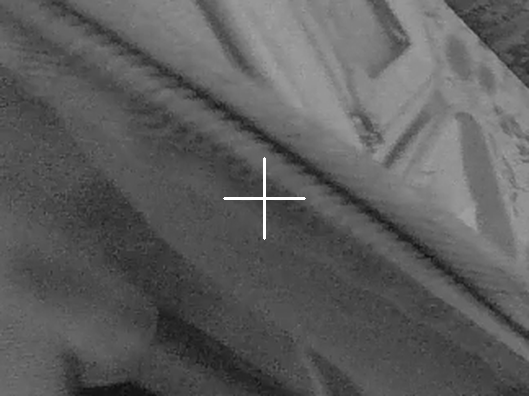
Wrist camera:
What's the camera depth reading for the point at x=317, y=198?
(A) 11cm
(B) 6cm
(B)
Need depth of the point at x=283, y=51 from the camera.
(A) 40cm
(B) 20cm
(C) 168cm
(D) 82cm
(B)
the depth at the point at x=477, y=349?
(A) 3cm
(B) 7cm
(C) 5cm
(B)
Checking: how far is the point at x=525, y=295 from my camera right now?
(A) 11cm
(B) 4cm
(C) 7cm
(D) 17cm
(C)
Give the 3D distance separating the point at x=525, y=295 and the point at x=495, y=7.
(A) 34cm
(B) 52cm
(B)
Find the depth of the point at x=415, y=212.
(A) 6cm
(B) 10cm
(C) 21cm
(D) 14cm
(A)
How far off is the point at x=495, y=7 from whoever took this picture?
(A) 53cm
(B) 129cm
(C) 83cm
(A)
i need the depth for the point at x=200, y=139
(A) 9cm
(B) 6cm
(B)
